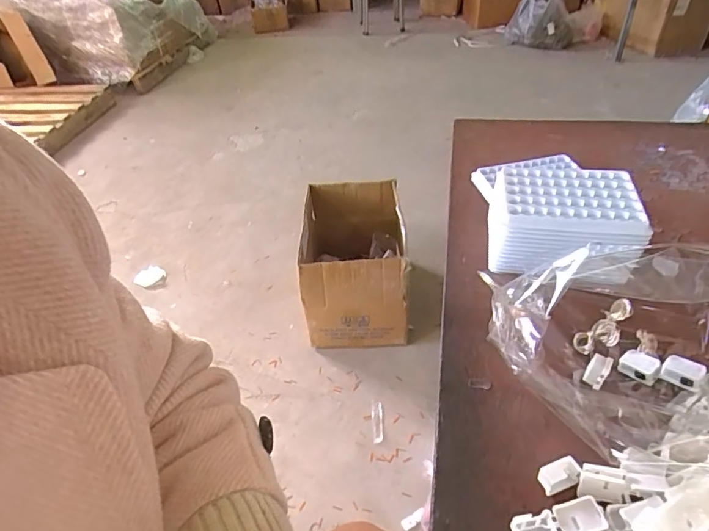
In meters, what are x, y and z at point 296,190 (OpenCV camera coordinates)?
(-0.232, -0.300, 1.860)

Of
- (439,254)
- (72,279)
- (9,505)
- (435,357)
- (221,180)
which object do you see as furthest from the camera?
(221,180)

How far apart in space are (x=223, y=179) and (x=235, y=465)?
1871mm

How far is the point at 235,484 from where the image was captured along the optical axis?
26.9cm

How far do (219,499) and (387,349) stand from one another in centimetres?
105.4

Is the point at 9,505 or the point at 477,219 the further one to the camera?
the point at 477,219

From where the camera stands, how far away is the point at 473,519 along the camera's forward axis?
310mm

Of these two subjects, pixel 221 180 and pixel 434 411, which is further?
pixel 221 180

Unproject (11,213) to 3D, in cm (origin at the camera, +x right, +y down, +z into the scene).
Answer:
(-14.9, -2.2, 20.1)

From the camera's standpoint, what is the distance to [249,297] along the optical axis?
1456 millimetres

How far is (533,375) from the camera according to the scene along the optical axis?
37.5 cm

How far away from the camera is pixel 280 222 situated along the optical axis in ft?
5.668

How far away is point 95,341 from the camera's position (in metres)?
0.217

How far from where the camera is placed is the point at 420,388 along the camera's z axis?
1.199m

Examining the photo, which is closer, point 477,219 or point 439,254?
point 477,219

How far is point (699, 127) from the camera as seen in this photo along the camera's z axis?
66.3 cm

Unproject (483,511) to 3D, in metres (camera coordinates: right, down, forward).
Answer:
(0.087, 0.166, 0.313)

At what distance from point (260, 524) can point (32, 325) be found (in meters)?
0.151

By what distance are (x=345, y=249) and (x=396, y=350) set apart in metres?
0.356

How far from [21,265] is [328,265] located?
0.927m

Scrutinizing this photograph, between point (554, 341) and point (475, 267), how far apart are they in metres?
0.109

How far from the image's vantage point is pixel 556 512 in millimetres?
299

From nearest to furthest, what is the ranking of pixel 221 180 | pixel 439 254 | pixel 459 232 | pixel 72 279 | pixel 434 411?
1. pixel 72 279
2. pixel 459 232
3. pixel 434 411
4. pixel 439 254
5. pixel 221 180
